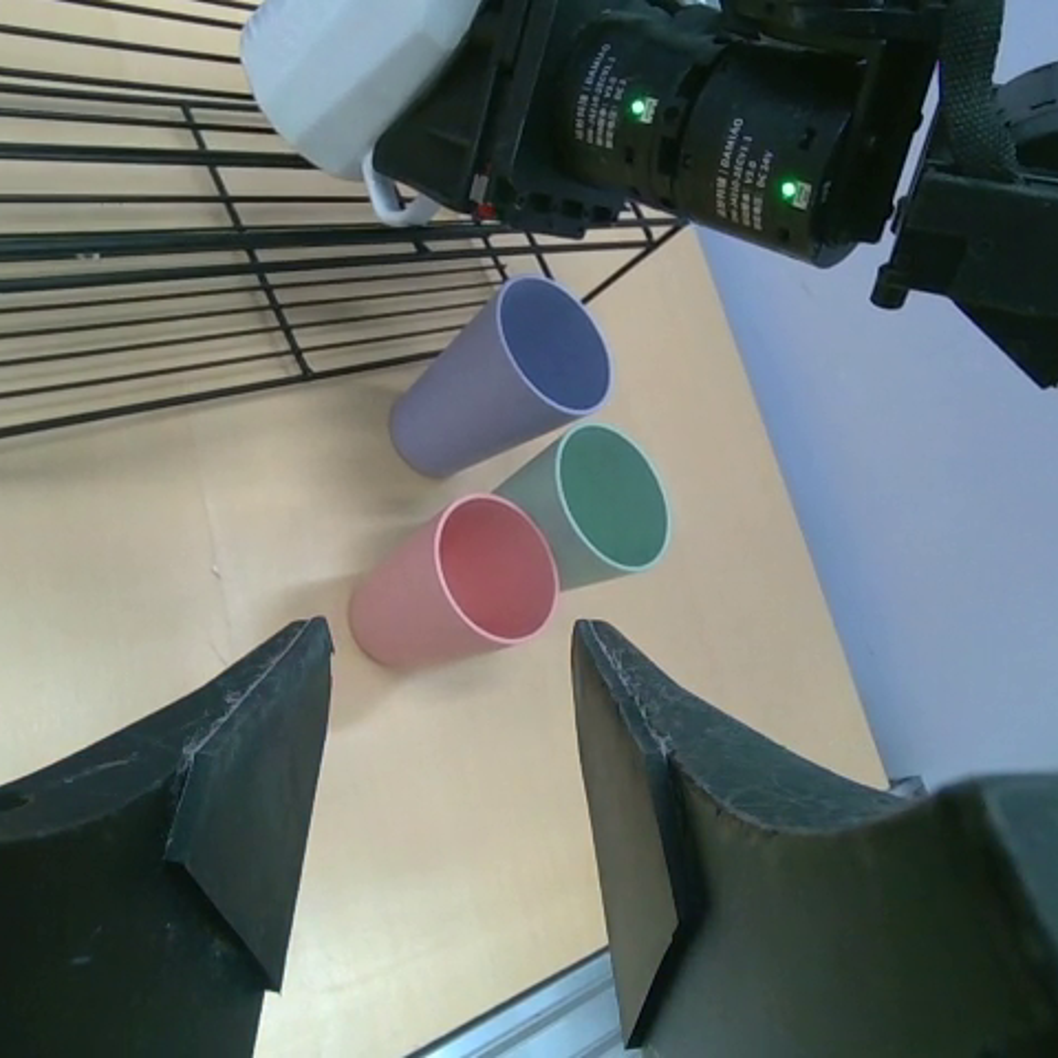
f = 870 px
Q1. What is the true length of the pink cup at (470, 585), not its size in pixels? Round it.
A1. 0.11 m

Q2. how wide the pink cup at (470, 585) is? Round it.
A2. 0.07 m

Q3. Find the distance between the pink cup at (470, 585) and the green cup at (594, 494). Round it.
A3. 0.10 m

